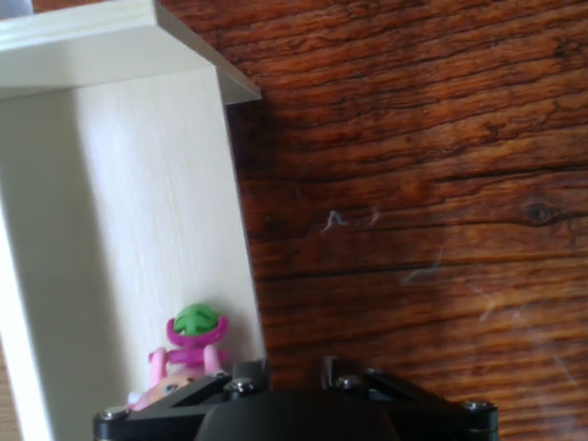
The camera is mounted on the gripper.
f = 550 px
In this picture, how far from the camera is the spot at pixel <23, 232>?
approx. 35.7 cm
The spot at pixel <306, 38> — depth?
approx. 58.5 cm
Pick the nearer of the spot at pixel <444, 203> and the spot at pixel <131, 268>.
the spot at pixel <131, 268>
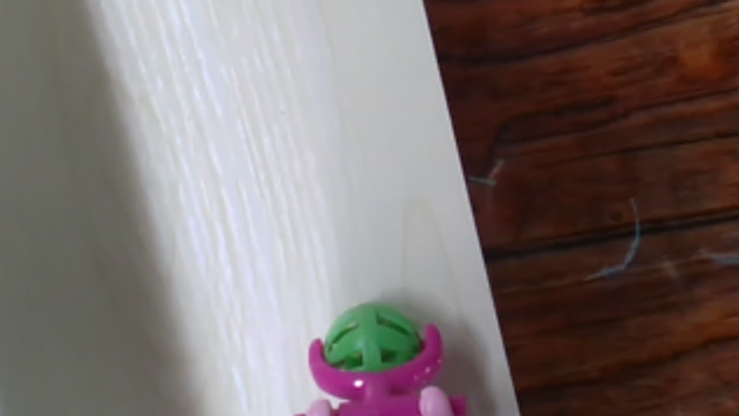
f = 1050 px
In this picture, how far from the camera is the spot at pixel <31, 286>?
approx. 30.5 cm
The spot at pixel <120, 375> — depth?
approx. 30.9 cm
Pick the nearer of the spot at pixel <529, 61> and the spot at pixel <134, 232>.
the spot at pixel <134, 232>
